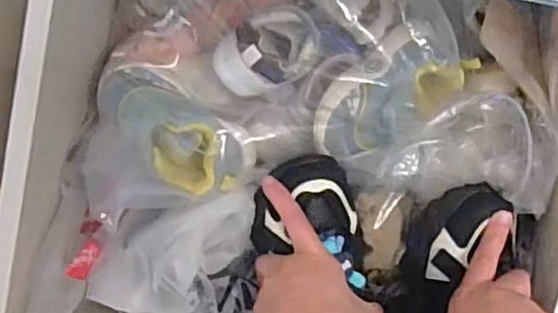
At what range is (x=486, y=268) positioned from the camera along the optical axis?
486mm

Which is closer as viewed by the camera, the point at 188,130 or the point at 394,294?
the point at 188,130

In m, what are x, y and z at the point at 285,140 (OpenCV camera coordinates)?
(0.006, -0.015, 0.567)

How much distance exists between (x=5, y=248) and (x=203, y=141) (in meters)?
0.177

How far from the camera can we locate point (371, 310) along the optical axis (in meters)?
0.482

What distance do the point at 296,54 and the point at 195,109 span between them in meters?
0.095

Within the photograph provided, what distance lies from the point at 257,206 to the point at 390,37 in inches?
6.87

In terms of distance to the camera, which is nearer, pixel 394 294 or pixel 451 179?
pixel 451 179

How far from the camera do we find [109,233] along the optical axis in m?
0.537

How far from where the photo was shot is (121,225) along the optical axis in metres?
0.533

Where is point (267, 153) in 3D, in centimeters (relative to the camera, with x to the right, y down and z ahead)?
(-1.0, -0.3, 56.5)

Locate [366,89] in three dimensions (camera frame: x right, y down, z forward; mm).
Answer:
(69, -54, 512)

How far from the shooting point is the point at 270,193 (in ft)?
1.646

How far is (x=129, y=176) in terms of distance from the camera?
0.533 metres

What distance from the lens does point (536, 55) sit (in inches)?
22.13

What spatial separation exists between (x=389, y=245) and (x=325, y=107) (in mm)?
126

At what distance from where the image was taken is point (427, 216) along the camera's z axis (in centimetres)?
52.1

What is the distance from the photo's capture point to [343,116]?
1.704 feet

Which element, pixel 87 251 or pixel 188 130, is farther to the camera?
pixel 87 251

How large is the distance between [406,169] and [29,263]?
1.040ft

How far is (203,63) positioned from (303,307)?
9.16 inches
